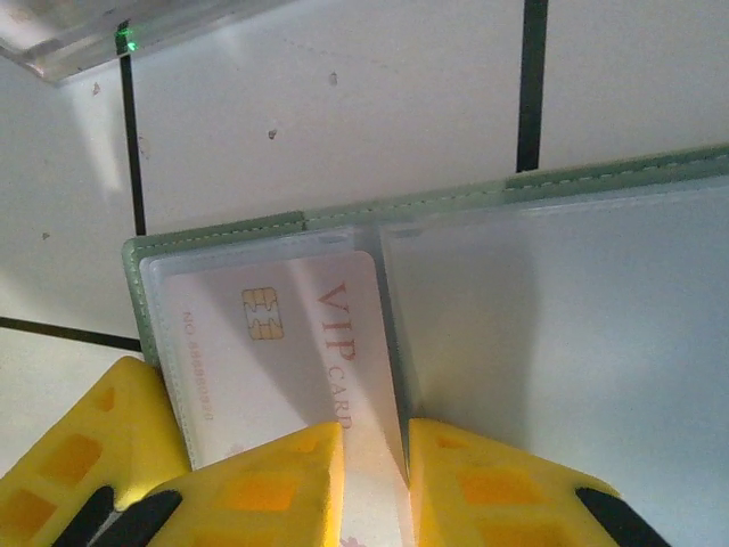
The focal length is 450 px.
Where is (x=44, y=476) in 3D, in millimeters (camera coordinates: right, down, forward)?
(-65, 41, 91)

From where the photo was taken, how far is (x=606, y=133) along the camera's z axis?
0.08m

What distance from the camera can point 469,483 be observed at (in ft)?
0.22

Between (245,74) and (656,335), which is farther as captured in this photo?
(245,74)

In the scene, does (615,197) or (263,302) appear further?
(263,302)

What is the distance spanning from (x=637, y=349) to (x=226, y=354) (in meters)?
0.09

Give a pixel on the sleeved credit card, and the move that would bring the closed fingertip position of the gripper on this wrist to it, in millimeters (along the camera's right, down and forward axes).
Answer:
[285, 342], offset (-20, -20, 10)

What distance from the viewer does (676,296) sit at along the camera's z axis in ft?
0.24

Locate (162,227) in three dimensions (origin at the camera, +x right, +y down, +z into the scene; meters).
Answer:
(-0.054, -0.014, 0.120)

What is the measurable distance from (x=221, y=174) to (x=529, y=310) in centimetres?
7.7

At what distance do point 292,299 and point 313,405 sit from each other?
25 millimetres

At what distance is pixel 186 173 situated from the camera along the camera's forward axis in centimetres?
11.4

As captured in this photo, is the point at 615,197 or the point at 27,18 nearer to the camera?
the point at 615,197

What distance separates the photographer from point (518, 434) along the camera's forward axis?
0.284 feet

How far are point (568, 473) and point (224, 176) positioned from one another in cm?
9.5

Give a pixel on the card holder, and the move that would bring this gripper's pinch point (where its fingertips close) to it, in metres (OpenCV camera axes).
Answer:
(570, 331), offset (0.034, -0.025, -0.014)

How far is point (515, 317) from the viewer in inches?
3.27

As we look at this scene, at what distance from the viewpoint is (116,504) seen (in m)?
0.09

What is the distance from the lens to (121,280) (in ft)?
0.43
